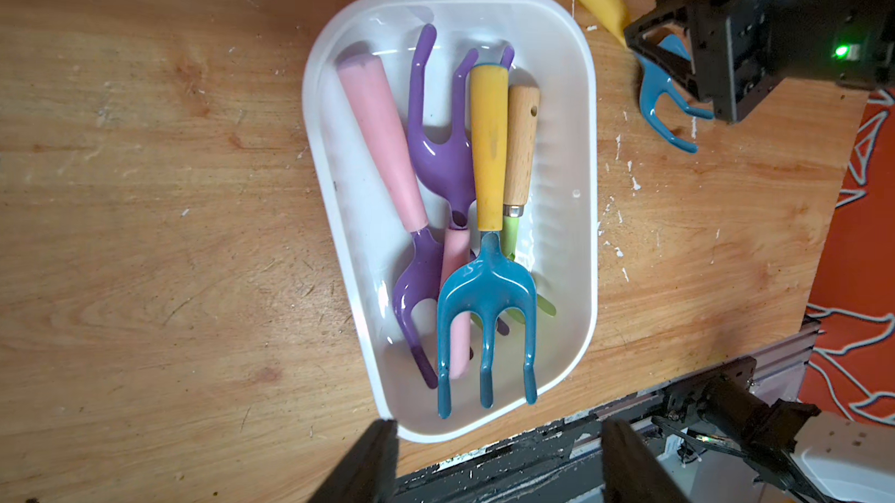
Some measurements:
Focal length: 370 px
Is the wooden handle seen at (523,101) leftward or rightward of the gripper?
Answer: right
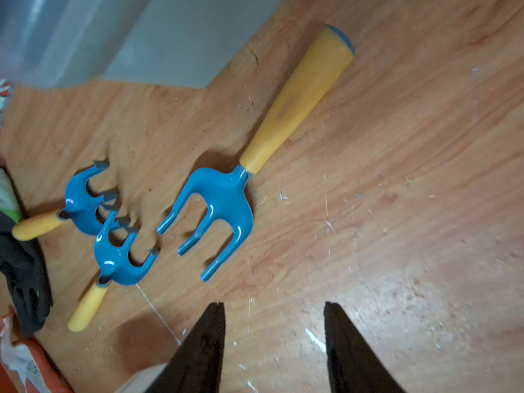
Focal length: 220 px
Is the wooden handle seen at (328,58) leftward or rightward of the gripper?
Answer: right
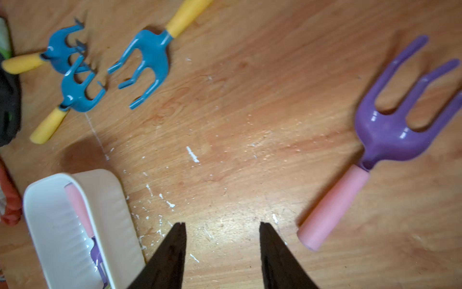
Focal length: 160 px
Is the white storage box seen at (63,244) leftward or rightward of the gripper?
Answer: left
